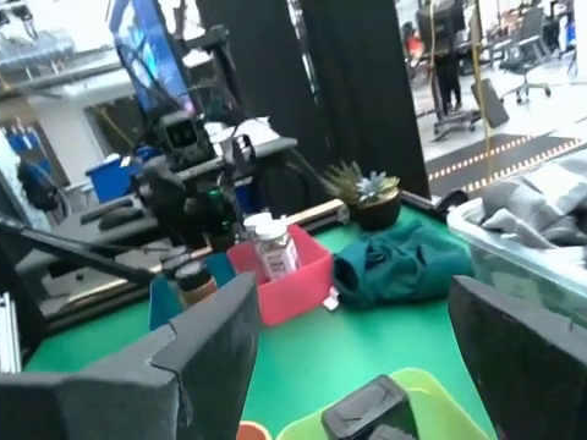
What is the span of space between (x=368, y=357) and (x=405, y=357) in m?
0.040

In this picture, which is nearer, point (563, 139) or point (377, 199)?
point (377, 199)

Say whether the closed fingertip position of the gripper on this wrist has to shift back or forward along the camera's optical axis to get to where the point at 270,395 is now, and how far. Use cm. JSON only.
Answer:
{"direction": "forward", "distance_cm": 31.1}

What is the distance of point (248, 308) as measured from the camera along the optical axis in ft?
0.313

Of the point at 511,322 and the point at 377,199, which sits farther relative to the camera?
the point at 377,199

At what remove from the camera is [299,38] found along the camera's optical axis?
2137 mm

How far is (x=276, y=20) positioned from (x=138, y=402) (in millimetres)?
2251

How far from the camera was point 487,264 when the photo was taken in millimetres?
323

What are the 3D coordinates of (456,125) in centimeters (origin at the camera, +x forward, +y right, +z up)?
(428.9, 181.2, 105.1)

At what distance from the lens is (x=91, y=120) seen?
382.8cm

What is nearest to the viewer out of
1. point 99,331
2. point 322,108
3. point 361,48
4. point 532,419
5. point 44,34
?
point 532,419

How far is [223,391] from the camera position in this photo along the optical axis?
0.265 feet

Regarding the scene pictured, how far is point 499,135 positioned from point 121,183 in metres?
3.342

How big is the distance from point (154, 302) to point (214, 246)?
192mm

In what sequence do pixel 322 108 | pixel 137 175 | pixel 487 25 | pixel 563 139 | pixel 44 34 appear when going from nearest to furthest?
1. pixel 137 175
2. pixel 322 108
3. pixel 563 139
4. pixel 44 34
5. pixel 487 25

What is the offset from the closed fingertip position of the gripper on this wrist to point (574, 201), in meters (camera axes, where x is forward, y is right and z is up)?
(0.166, 0.187, 0.033)

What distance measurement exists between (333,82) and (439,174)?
4.720 ft

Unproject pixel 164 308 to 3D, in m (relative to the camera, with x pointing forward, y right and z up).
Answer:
(0.618, -0.196, -0.135)

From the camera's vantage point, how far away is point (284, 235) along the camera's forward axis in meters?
0.590

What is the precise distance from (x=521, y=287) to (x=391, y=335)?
0.622 ft

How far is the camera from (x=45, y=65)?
3644mm

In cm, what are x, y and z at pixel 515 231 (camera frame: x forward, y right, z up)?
(27.4, 16.0, -0.8)

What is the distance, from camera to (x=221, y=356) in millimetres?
79

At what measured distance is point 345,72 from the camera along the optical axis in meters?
2.140

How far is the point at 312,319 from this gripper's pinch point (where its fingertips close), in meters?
0.433

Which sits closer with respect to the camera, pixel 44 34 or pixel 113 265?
pixel 113 265

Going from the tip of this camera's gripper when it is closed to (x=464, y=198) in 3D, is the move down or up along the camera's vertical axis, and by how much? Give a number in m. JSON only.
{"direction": "up", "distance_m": 0.058}
